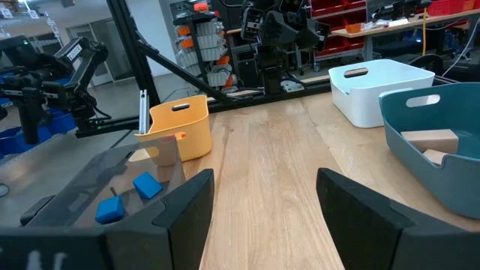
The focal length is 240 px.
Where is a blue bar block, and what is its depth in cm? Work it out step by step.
Pixel: (148, 187)
Opposite edges: (137, 177), (155, 194)
Apparent span = √((155 - 137)² + (194 - 177)²) = 25 px
Actual span ≈ 4.0 cm
Depth = focal length · actual span / apparent span = 240 · 4.0 / 25 = 38.4 cm
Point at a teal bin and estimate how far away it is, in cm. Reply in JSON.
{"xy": [451, 179], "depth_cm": 23.0}
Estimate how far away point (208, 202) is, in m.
0.09
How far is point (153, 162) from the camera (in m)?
0.41
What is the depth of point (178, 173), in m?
0.37
